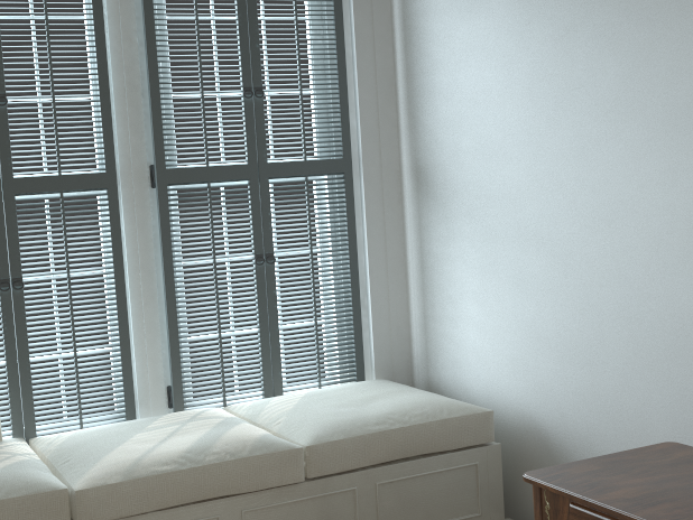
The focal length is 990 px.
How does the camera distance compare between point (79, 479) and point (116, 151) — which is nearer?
point (79, 479)

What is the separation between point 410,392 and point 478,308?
1.38 feet

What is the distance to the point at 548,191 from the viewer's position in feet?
11.5

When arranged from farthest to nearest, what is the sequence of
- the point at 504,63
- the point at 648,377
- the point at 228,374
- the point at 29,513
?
the point at 228,374 > the point at 504,63 > the point at 648,377 > the point at 29,513

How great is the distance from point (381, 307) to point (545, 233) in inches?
39.7

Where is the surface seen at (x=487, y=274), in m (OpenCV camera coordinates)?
(0.53, 0.05, 3.85)

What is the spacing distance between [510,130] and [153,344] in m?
1.59

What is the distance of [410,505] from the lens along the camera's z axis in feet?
11.6

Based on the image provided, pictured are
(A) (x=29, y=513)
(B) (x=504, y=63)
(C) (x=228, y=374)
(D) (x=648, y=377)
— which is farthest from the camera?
(C) (x=228, y=374)

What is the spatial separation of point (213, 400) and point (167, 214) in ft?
2.54

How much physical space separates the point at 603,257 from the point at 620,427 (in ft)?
1.82

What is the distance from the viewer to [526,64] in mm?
3544

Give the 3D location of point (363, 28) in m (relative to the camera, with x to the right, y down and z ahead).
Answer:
(0.07, -0.98, 4.24)

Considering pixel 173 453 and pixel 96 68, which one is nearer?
pixel 173 453

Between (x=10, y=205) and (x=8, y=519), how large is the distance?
1211 mm

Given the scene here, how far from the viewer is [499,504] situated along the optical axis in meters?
3.71

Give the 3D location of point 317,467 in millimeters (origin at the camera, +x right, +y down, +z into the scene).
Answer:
(-97, 698, 3332)

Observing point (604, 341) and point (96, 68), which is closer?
point (604, 341)

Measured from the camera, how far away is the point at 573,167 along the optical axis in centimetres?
338

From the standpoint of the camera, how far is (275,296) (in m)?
4.06

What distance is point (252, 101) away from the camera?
3.99 meters

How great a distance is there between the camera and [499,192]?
3.74 m

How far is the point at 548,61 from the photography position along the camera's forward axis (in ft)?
11.3
